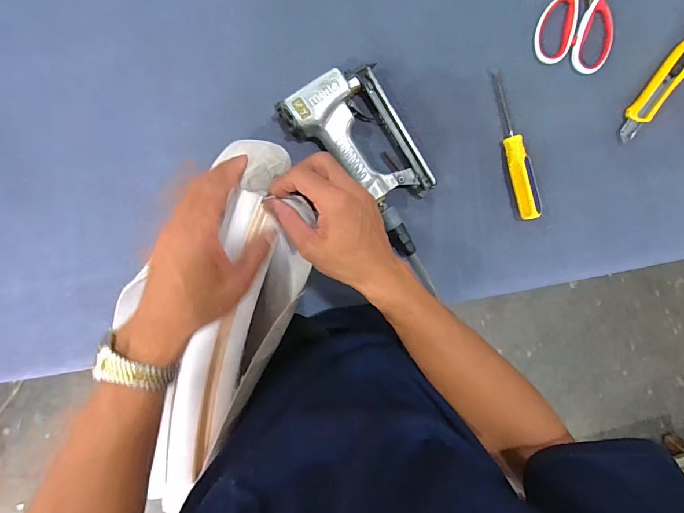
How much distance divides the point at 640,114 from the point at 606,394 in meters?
1.20

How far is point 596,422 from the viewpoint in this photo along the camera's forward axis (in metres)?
1.35

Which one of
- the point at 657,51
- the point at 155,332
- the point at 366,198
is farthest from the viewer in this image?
the point at 657,51

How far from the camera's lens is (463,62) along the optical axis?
49.9 centimetres

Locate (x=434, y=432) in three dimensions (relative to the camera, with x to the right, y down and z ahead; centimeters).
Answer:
(7.7, 14.4, 32.4)

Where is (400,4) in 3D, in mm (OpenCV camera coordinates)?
(78, -324, 501)

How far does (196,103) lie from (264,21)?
0.13 metres

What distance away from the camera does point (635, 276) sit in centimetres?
123.0

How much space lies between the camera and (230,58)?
1.663 ft

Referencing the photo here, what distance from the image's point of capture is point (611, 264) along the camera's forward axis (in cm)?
58.3

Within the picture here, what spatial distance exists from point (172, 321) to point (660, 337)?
1.58 m

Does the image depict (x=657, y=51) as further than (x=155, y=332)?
Yes

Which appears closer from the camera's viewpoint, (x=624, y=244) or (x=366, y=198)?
(x=366, y=198)

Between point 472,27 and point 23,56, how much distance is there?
22.24 inches

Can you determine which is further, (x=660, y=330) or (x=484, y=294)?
(x=660, y=330)

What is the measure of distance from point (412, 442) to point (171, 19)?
54.7 cm

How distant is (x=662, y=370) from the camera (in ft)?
4.25

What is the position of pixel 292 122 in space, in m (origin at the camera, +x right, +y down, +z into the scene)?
(-0.058, -0.164, 0.490)

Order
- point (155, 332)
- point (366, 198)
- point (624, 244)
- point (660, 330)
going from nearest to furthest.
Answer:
point (155, 332)
point (366, 198)
point (624, 244)
point (660, 330)

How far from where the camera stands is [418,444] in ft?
0.99

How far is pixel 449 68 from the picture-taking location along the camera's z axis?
0.50 meters

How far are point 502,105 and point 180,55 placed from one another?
0.42 meters

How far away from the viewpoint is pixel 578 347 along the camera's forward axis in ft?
4.35
